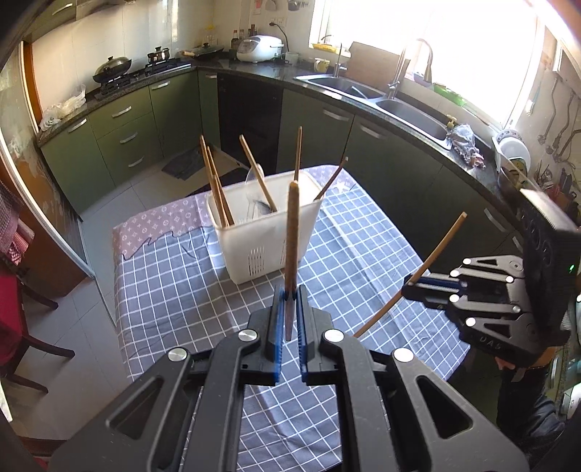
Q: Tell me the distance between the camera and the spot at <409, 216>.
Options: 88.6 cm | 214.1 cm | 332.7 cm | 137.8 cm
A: 88.6 cm
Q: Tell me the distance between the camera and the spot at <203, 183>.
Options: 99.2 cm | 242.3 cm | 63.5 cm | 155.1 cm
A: 155.1 cm
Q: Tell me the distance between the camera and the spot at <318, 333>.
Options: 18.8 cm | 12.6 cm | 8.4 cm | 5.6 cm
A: 8.4 cm
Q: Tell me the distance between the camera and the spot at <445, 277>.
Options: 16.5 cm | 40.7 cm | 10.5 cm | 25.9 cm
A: 16.5 cm
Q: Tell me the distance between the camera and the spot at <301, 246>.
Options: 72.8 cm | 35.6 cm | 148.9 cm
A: 35.6 cm
